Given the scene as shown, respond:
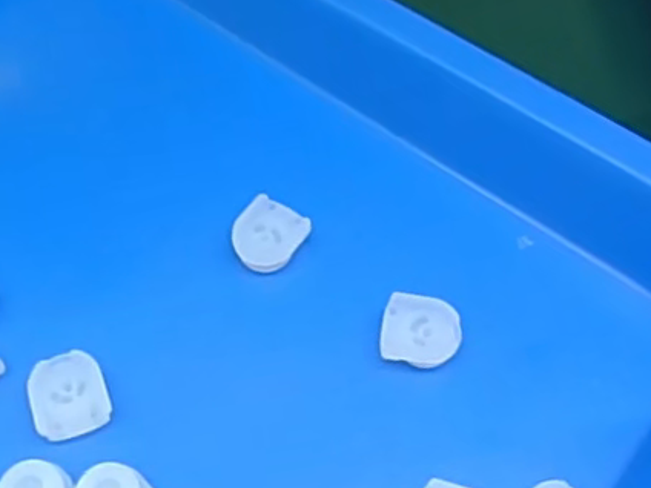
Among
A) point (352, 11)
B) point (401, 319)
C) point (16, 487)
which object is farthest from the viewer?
point (352, 11)

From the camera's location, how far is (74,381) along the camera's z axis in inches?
7.87

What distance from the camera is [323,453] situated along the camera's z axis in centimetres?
20.5

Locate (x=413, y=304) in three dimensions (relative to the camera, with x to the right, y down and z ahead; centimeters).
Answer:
(2.1, 1.5, 21.2)

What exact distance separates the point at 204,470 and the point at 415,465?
4.8cm

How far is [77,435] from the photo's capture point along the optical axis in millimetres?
196

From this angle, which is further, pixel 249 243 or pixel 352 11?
pixel 352 11

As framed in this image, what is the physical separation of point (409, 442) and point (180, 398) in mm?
55

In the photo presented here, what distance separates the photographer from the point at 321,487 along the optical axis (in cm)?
20.0

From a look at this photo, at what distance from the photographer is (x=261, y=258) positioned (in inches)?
8.77

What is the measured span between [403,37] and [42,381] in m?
0.130

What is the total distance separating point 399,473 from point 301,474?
23 mm

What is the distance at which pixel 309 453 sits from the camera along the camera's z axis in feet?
0.671

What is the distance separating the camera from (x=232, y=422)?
0.683 ft

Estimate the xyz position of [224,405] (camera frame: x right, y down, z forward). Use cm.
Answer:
(-2.4, 3.9, 21.0)

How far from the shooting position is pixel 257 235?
0.734 ft

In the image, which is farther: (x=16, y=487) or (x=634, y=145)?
(x=634, y=145)

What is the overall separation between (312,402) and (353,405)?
1.0cm

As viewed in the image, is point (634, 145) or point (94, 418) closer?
point (94, 418)

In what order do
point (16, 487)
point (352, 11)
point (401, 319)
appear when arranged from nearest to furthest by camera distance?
point (16, 487)
point (401, 319)
point (352, 11)

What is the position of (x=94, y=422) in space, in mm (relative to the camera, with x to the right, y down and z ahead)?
(-52, 40, 198)

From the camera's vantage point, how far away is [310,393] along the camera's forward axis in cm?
21.3
